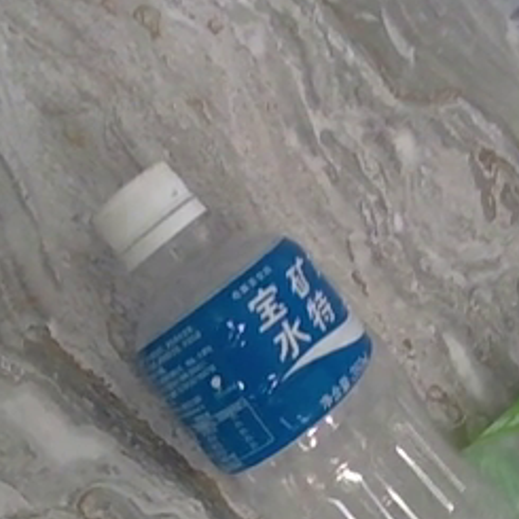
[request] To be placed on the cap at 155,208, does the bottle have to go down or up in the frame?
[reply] up
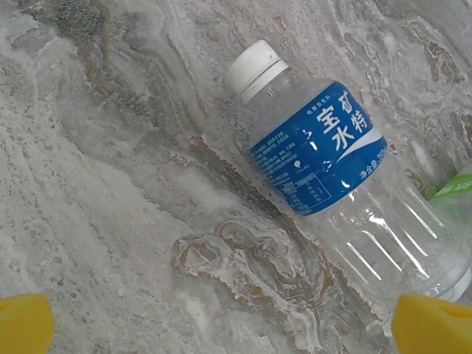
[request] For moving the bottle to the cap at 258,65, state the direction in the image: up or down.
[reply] up
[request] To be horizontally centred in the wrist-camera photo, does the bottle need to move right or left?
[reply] left
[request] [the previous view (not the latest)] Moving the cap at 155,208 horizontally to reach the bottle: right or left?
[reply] right
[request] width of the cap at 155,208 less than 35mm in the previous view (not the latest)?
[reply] yes
